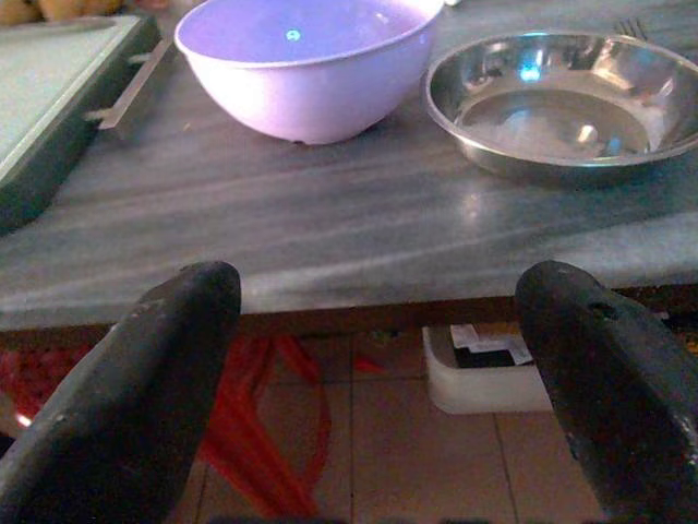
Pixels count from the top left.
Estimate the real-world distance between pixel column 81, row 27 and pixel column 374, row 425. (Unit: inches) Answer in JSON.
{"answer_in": 29.7}

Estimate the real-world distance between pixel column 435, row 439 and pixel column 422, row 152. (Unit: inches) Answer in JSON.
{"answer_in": 28.3}

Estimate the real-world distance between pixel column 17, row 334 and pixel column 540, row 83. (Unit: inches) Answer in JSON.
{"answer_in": 11.8}

